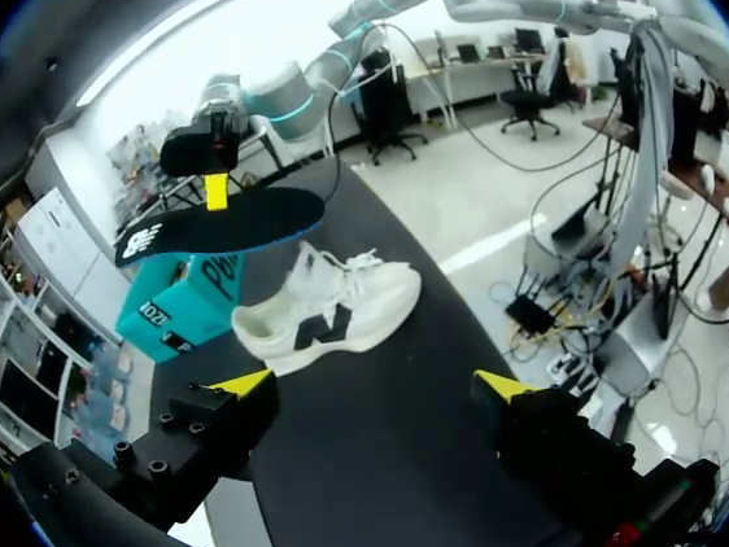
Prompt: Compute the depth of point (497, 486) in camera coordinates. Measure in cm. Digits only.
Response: 21.0

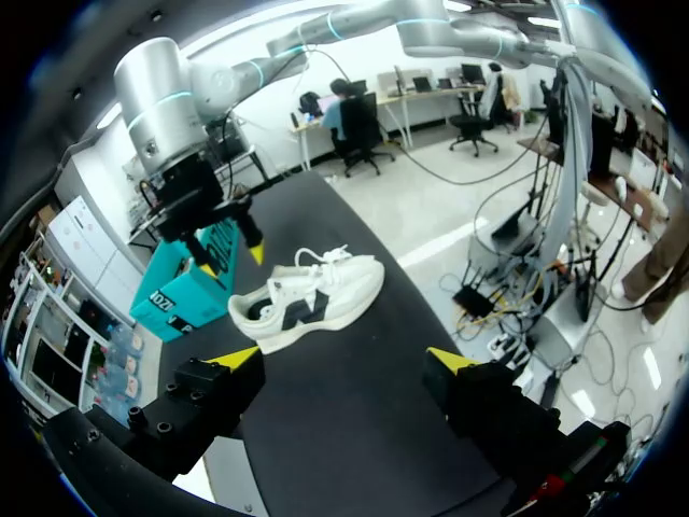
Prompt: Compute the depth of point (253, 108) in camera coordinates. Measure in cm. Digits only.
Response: 233.7

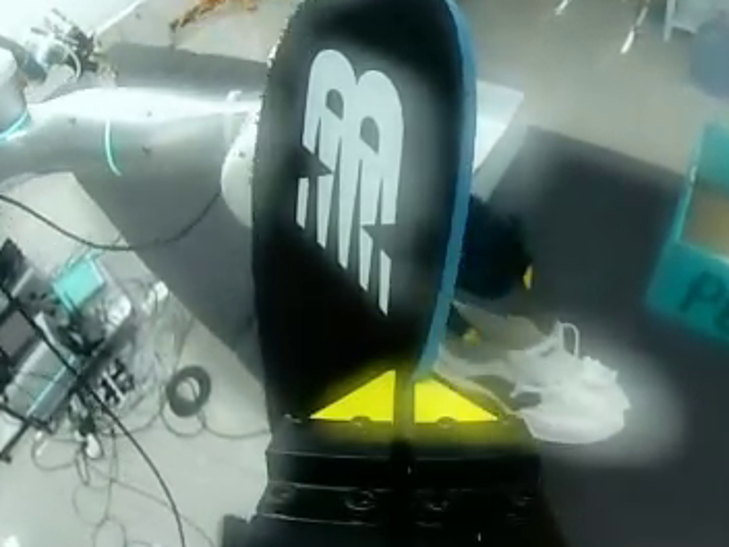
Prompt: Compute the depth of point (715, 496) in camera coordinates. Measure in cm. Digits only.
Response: 37.3

